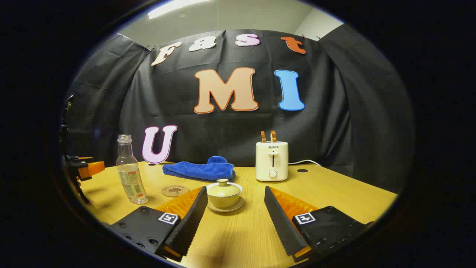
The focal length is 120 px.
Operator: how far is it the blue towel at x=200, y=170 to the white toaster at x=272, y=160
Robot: approximately 12.3 inches
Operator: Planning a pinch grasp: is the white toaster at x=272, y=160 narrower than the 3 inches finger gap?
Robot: no
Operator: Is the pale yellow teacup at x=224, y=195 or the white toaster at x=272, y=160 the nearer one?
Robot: the pale yellow teacup
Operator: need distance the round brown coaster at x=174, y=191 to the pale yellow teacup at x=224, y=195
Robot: approximately 8.1 inches
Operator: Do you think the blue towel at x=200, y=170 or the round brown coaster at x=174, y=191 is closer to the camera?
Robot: the round brown coaster
